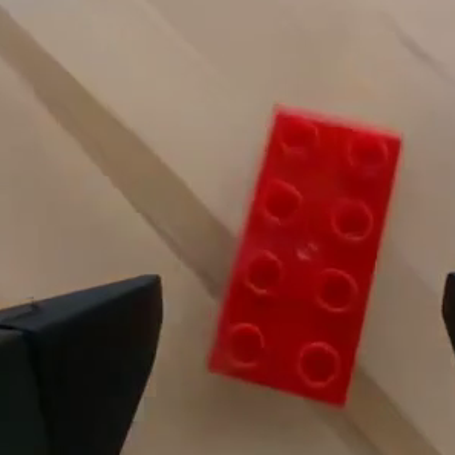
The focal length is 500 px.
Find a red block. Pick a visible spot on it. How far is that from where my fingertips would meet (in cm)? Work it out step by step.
Where the fingertips would meet: at (305, 298), depth ≈ 11.0 cm
Red block: at (293, 311), depth ≈ 11.0 cm
Ahead = object depth − fingertip depth = 11.0 − 11.0 = 0.0 cm
Right of the fingertips ≈ -0.3 cm
Down from the fingertips ≈ 0.3 cm
Distance = √(ahead² + right² + down²) = √(0.0² + (-0.3)² + 0.3²) = 0.4 cm
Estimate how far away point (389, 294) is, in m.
0.130
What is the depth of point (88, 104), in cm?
14.7
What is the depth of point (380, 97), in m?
0.141
